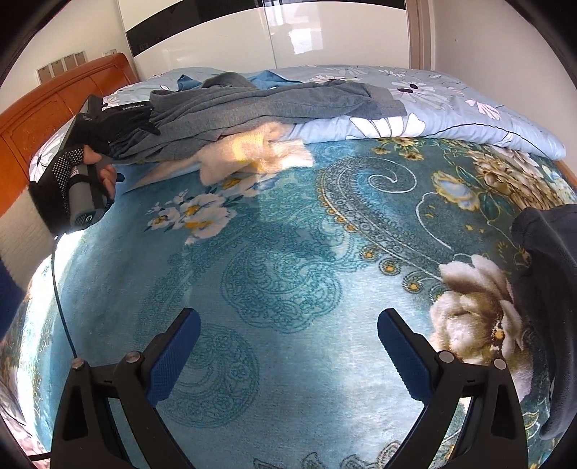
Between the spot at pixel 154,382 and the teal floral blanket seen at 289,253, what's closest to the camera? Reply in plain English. Should be the spot at pixel 154,382.
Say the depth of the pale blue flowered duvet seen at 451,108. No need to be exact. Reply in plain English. Roughly 299 mm.
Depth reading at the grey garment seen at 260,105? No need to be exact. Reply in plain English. Maybe 287 mm.
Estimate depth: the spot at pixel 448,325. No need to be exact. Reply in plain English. It's 145 mm away.
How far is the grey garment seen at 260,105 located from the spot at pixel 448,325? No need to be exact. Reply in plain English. Best guess: 368 mm.
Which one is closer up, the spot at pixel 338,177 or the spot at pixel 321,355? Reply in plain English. The spot at pixel 321,355 is nearer.
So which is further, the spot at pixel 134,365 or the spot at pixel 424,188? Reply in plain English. The farther one is the spot at pixel 424,188.
